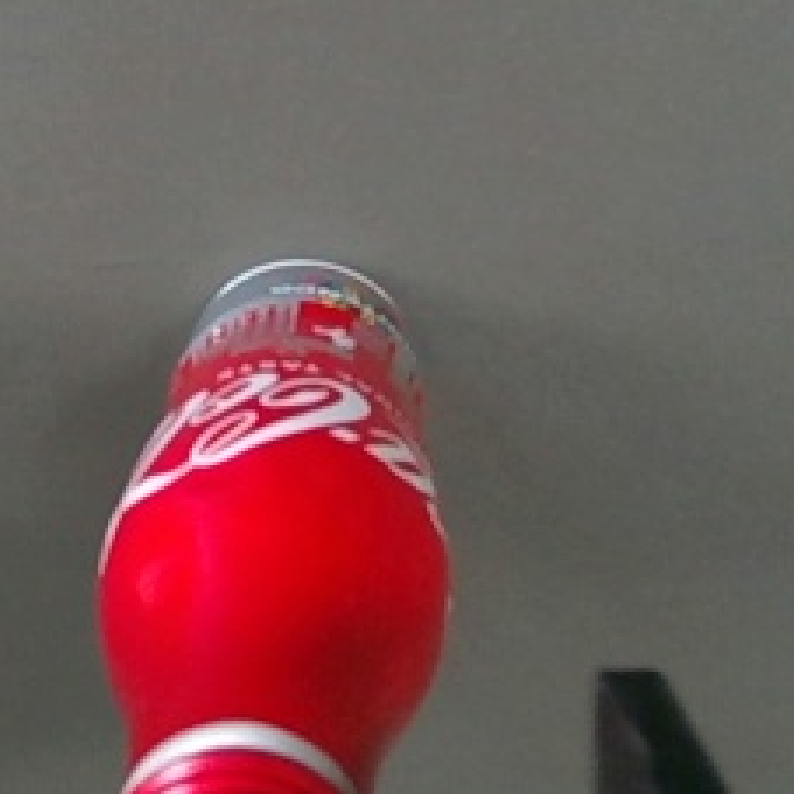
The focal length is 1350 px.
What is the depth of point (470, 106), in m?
0.289
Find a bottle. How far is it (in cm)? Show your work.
Location: (271, 571)
Edge pixels: (111, 665), (432, 675)
Size in the image = sqrt((432 - 111)^2 + (675 - 665)^2) = 321 px
True size ≈ 4.2 cm
Distance from the camera = focal length * true size / size in the image = 1350 * 4.2 / 321 = 17.7 cm
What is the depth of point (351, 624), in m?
0.167
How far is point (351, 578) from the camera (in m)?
0.172
